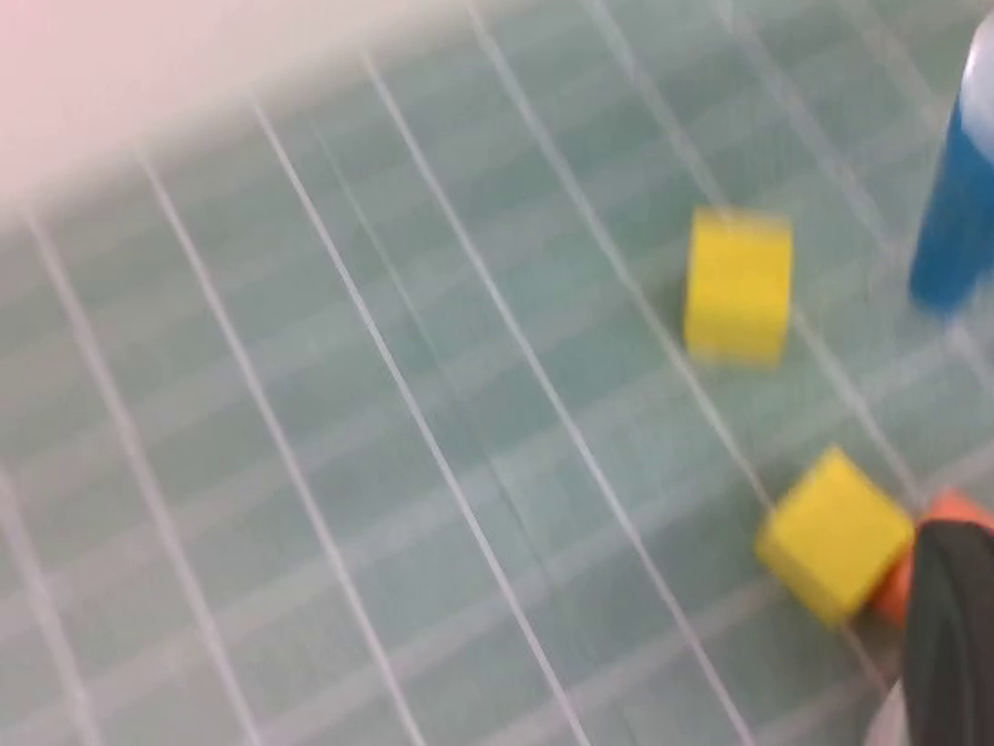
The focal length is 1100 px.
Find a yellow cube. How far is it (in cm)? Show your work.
Location: (834, 535)
Endpoints: (788, 585), (880, 492)
Apparent size = sqrt((880 - 788)^2 + (585 - 492)^2) = 131 px
Real size: about 4.9 cm
Depth = focal length * real size / apparent size = 1100 * 4.9 / 131 = 41.1 cm
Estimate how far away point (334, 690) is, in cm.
41.7
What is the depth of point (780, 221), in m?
0.502
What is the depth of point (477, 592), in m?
0.430
